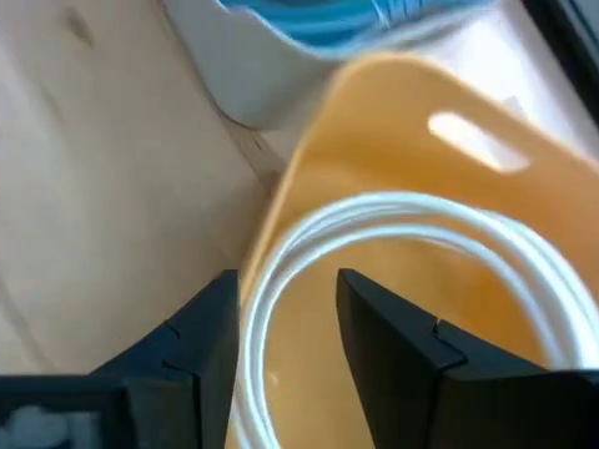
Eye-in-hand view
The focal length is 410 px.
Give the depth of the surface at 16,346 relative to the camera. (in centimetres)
15.0 centimetres.
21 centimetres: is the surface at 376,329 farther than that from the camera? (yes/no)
no
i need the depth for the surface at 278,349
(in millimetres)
Roughly 189 millimetres.
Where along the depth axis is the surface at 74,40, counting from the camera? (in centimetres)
I'd estimate 17.7 centimetres.
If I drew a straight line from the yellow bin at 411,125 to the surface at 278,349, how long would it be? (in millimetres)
Best guess: 115 millimetres.
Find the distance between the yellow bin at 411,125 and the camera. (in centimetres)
Looks like 17.7 centimetres.
